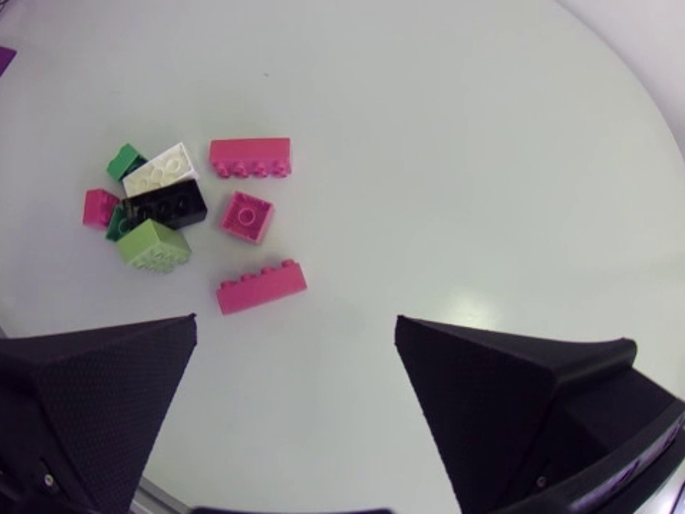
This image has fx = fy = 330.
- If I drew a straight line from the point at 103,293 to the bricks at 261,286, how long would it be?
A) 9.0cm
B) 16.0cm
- B
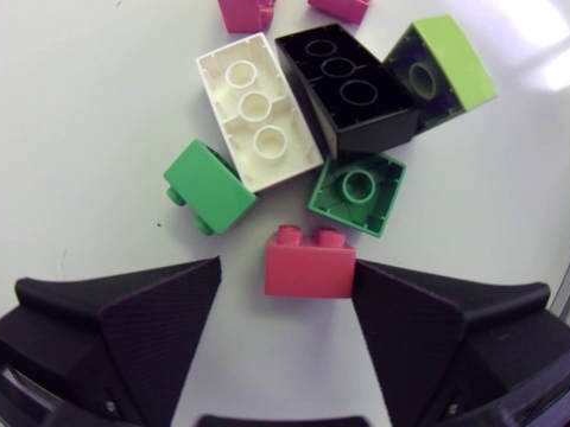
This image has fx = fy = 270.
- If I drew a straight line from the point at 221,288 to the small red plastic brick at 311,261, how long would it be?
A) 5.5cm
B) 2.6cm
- A
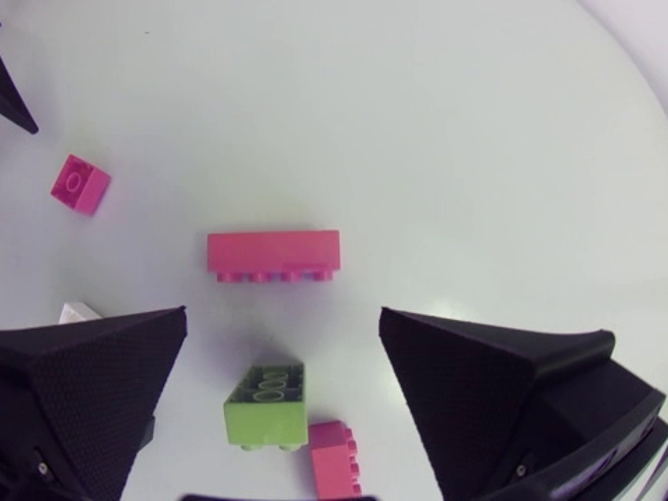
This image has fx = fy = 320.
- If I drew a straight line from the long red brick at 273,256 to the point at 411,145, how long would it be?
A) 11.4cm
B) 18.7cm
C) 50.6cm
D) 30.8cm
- A
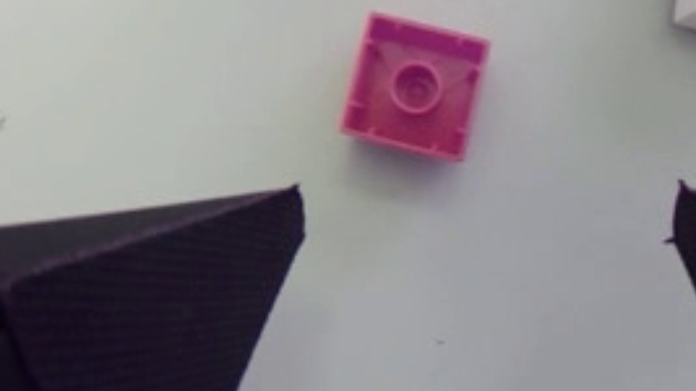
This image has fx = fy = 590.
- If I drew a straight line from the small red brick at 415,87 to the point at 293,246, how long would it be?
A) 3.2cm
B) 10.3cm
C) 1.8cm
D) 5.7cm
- D
